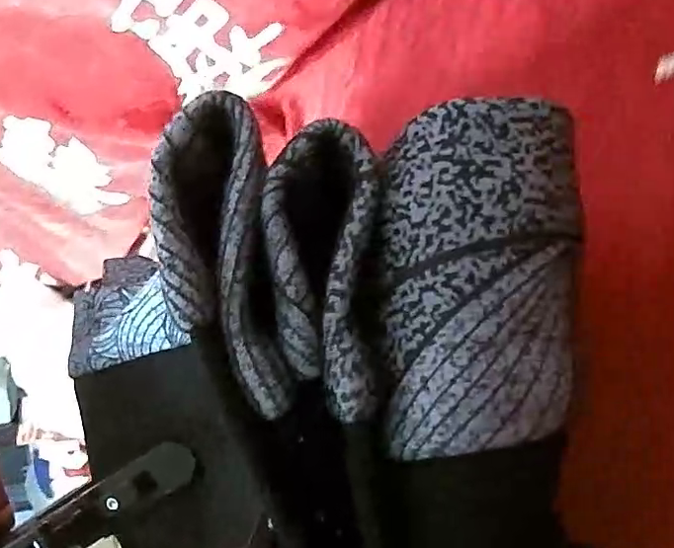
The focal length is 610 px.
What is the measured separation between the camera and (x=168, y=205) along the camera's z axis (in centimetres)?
9.5

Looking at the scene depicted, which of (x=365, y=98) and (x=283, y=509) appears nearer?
(x=283, y=509)

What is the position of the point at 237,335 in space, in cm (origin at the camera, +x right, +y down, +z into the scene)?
(-1.5, 0.9, 9.2)

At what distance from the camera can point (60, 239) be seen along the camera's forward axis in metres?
0.929

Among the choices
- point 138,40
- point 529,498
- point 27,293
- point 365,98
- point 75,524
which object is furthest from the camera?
point 27,293

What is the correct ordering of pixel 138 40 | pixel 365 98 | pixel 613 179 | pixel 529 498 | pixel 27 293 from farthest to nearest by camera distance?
pixel 27 293
pixel 138 40
pixel 365 98
pixel 613 179
pixel 529 498

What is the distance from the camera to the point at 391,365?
9.3cm

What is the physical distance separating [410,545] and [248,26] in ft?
1.031

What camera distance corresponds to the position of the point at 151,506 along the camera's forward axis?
0.776 ft

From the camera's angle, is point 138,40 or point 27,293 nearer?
point 138,40

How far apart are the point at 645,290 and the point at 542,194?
3.74 inches

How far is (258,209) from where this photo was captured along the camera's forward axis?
9.7cm

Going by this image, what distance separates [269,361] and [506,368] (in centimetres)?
3.6

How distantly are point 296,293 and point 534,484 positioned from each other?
4.8cm

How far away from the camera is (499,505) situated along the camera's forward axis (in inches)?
3.43

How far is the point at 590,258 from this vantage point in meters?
0.186

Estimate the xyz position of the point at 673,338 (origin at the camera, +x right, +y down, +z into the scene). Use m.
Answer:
(0.096, 0.017, 0.154)

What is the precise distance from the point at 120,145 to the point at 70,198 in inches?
8.74

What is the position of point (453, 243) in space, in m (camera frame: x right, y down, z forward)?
(0.017, -0.005, 0.091)

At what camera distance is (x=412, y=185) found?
0.096 m

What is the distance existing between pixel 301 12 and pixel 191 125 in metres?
0.237

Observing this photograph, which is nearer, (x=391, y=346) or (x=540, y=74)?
(x=391, y=346)

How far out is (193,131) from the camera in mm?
98
